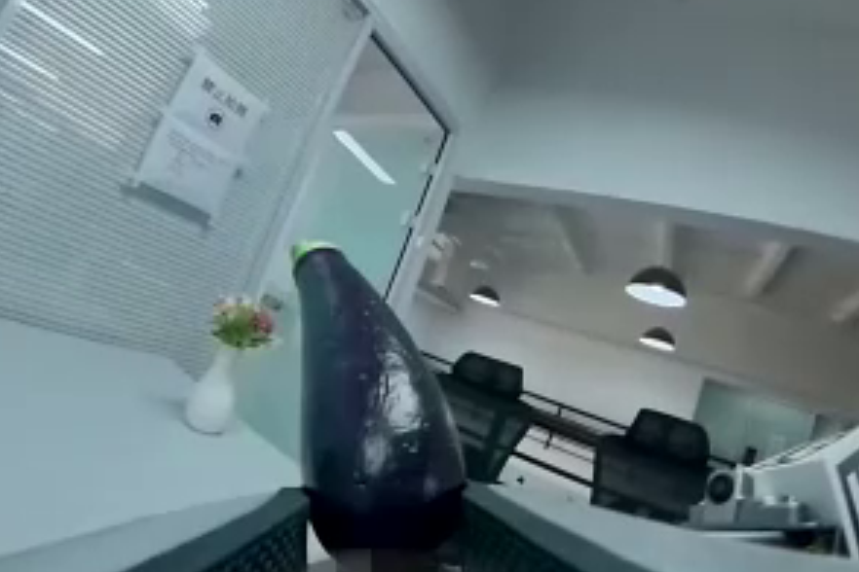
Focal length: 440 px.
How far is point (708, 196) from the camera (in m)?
1.863
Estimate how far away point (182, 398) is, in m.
1.065
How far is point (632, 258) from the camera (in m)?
6.011
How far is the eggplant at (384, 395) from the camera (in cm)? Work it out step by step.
True size ≈ 3.7 cm
Opposite edges: (301, 400), (439, 393)
Size in the image = √((439 − 301)² + (400 − 393)²) = 138 px
Depth = focal length × true size / size in the image = 440 × 3.7 / 138 = 11.8 cm
